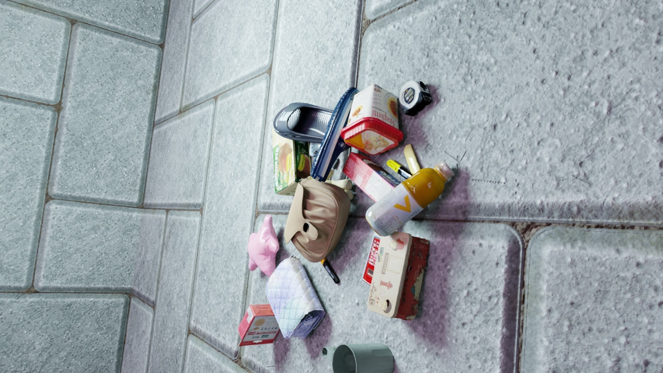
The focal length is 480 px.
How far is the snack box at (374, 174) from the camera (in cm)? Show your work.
Opposite edges: (349, 153), (394, 188)
True span ≈ 12.7 cm
Span in pixels = √((394 - 349)² + (188 - 153)²) = 57 px
Depth = focal length × true span / span in pixels = 480 × 12.7 / 57 = 106.9 cm
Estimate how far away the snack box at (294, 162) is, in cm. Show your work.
Opposite edges: (273, 129), (277, 193)
True span ≈ 19.1 cm
Span in pixels = √((277 - 273)² + (193 - 129)²) = 64 px
Depth = focal length × true span / span in pixels = 480 × 19.1 / 64 = 143.2 cm
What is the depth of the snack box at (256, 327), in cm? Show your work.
Opposite edges: (258, 304), (258, 344)
True span ≈ 11.5 cm
Span in pixels = 344 - 304 = 40 px
Depth = focal length × true span / span in pixels = 480 × 11.5 / 40 = 138.0 cm
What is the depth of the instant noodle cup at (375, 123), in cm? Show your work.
Opposite edges: (371, 84), (371, 154)
True span ≈ 15.9 cm
Span in pixels = 154 - 84 = 70 px
Depth = focal length × true span / span in pixels = 480 × 15.9 / 70 = 109.0 cm
